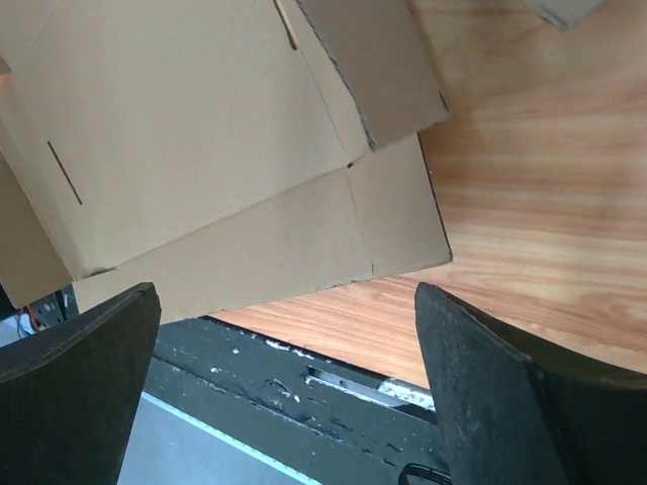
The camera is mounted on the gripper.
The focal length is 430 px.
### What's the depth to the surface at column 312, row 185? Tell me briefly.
About 0.235 m.

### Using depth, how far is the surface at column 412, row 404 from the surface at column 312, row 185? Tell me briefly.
Roughly 0.141 m.

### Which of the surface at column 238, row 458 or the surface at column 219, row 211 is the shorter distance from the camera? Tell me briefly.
the surface at column 219, row 211

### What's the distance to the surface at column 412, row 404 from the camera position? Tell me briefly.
Around 0.259 m.

